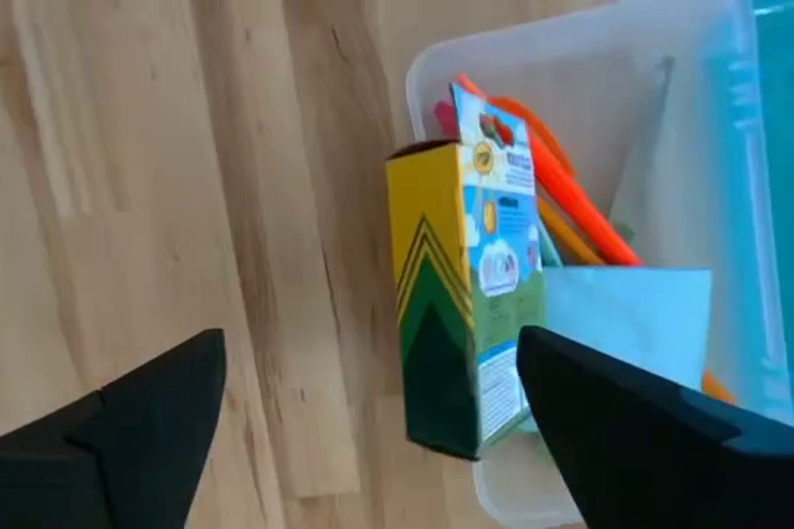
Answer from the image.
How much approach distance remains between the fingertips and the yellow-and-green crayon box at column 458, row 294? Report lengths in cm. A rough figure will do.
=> 4 cm along the approach axis.
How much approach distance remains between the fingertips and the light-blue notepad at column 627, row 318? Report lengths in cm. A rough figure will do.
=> 9 cm along the approach axis.
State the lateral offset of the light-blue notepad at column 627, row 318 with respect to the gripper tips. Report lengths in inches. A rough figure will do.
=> Roughly 5 in to the right.
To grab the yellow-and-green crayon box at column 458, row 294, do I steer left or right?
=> Right, as far as I can tell.
